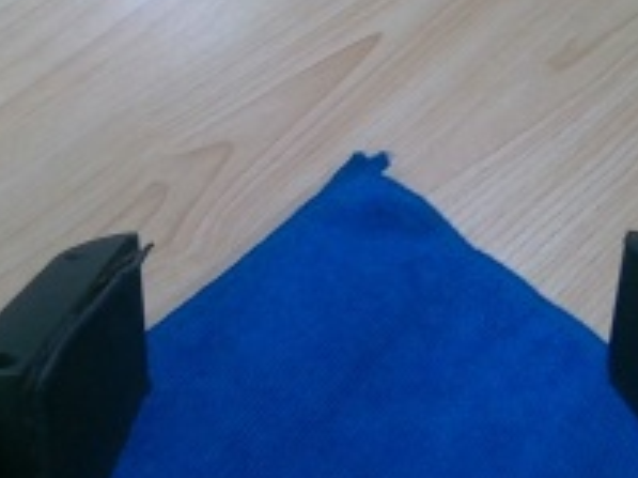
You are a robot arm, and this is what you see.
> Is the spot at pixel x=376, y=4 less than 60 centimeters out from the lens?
yes
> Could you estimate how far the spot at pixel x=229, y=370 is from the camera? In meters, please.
0.184 meters
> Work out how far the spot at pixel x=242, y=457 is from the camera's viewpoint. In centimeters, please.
17.3 centimeters
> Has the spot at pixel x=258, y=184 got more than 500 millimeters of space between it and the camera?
no
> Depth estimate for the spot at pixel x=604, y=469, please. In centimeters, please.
17.7 centimeters
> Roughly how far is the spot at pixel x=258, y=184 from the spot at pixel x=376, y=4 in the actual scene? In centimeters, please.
9.2 centimeters
